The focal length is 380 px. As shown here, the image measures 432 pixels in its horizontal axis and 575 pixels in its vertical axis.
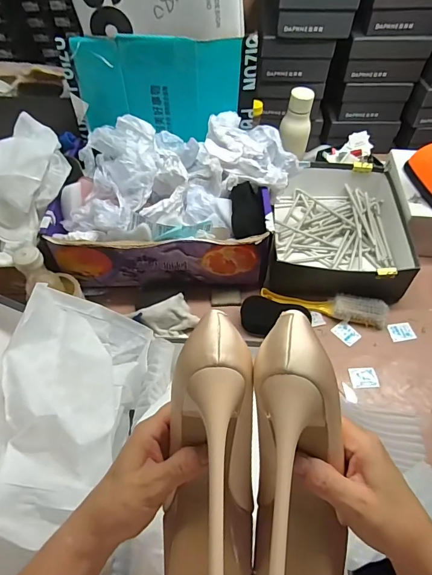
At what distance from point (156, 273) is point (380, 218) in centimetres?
51.3

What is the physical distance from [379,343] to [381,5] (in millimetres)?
686

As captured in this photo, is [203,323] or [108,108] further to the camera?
[108,108]

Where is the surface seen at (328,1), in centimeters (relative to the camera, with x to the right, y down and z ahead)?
(22.6, -57.4, 77.0)

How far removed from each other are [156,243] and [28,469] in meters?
0.373

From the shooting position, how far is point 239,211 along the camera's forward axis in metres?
0.679

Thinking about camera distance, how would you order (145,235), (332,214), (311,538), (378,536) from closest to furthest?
(378,536), (311,538), (145,235), (332,214)

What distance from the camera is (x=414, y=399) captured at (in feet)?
2.085

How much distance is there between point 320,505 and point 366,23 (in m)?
0.916

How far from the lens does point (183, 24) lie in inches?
25.79

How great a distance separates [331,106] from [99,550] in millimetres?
994

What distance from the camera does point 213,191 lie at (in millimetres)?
714

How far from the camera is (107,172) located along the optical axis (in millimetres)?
711

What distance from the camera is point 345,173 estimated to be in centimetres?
87.3

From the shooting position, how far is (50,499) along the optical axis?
407 mm

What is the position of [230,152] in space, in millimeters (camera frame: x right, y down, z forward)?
(28, -252, 717)

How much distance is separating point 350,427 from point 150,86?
0.696 meters

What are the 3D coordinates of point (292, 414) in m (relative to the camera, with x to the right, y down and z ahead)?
(0.051, 0.086, 0.258)

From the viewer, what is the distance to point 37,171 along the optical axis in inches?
26.45

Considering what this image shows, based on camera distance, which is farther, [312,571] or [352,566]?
[352,566]

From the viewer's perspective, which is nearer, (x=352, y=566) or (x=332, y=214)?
(x=352, y=566)

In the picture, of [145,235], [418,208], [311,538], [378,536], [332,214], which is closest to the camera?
[378,536]

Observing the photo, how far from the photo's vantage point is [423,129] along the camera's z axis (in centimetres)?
94.9
